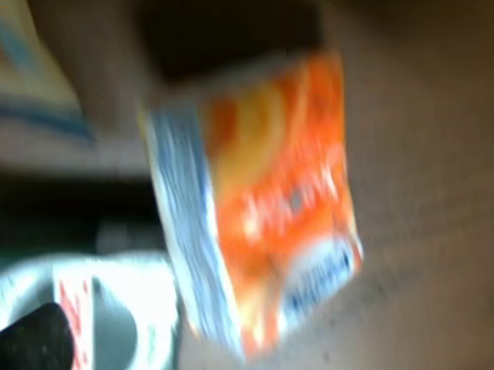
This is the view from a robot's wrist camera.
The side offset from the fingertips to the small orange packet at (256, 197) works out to 0.6 centimeters left.
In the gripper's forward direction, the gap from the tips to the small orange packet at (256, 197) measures 3.0 centimeters.
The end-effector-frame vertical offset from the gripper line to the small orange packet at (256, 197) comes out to 1.6 centimeters up.
